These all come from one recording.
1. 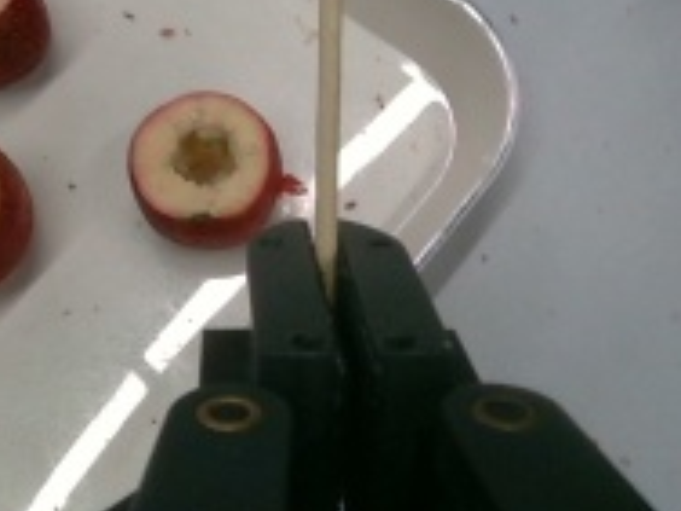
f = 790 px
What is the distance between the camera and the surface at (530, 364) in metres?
0.159 m
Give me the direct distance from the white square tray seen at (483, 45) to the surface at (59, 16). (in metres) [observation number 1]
0.094 m
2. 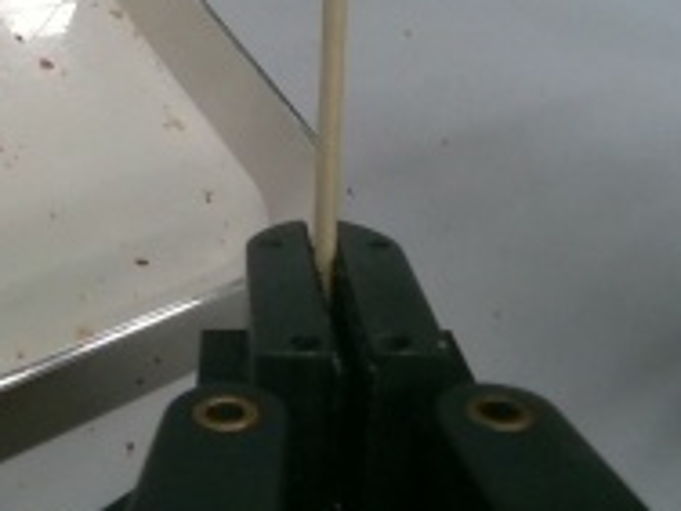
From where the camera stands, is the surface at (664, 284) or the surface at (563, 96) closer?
The surface at (664, 284)
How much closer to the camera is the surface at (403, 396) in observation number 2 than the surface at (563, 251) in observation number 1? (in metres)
0.090 m
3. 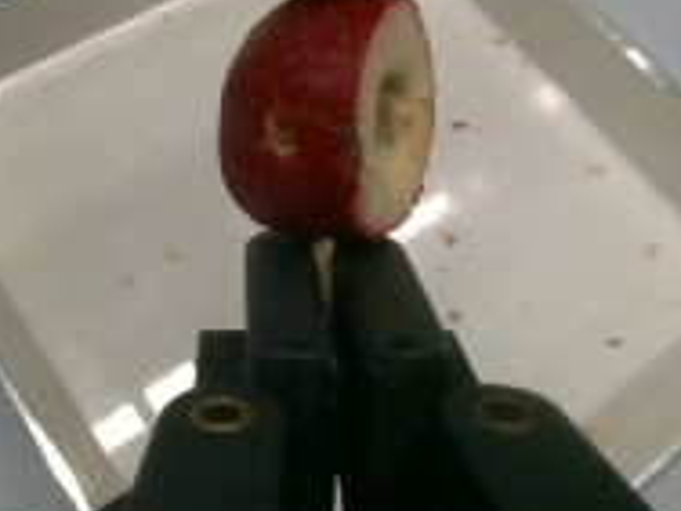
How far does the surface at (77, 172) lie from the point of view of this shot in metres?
0.160 m
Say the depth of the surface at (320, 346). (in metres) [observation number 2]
0.078 m
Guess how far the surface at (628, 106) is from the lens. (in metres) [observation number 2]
0.275 m
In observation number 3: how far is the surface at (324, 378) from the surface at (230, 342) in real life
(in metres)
0.016 m
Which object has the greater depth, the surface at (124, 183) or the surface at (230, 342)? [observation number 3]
The surface at (124, 183)
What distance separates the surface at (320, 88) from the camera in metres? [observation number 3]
0.087 m
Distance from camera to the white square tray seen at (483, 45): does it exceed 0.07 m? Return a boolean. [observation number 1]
True
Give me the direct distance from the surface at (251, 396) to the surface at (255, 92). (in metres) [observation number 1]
0.110 m
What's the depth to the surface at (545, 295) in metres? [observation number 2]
0.202 m
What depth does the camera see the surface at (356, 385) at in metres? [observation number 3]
0.081 m
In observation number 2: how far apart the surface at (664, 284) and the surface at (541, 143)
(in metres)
0.053 m
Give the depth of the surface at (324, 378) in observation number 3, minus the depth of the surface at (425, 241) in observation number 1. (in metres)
-0.070 m
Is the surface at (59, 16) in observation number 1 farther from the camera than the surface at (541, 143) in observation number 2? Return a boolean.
False
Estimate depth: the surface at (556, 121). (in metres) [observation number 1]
0.177 m
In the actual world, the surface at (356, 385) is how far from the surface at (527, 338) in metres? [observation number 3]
0.094 m
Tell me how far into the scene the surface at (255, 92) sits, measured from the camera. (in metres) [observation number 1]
0.170 m
